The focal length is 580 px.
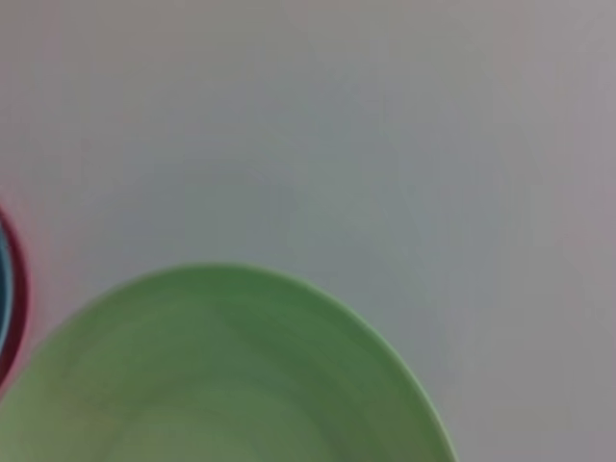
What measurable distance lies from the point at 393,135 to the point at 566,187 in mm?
113

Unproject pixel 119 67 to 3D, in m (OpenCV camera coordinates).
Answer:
(-0.126, -0.106, 0.379)

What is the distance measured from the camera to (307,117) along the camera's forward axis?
0.37 meters

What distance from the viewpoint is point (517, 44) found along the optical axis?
1.231 feet

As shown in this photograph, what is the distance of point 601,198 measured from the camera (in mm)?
367

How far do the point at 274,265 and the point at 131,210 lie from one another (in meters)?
0.10

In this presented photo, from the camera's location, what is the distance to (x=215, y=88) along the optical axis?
0.38 m

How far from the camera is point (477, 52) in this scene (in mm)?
376

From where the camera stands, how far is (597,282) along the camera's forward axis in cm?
36.3

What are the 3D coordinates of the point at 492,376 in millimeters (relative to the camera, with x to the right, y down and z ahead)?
(109, 88, 359)

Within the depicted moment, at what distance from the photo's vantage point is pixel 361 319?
358 millimetres

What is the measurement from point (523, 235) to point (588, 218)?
0.04 m

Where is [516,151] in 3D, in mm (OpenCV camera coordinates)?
(127, -51, 370)

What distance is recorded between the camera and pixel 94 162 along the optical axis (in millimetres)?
374

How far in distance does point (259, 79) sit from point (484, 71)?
5.67 inches

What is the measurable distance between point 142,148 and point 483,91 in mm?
220

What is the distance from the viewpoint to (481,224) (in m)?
0.37

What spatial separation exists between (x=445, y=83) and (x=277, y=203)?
5.20 inches
